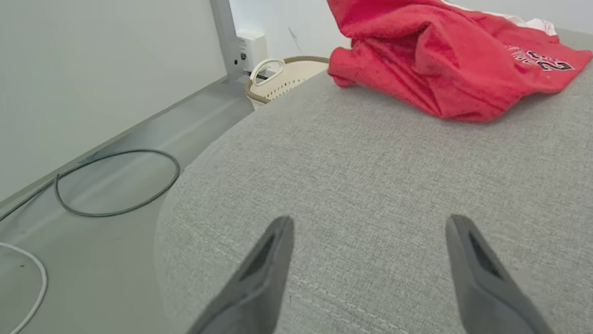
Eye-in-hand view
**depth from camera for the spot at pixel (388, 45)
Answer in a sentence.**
I'd say 28.0cm.

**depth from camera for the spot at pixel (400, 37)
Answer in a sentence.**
I'd say 27.4cm.

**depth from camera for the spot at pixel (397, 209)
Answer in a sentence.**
I'd say 21.6cm.

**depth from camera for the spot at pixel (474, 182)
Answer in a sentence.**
I'd say 21.4cm.

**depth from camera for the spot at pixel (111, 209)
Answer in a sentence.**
I'd say 71.6cm.

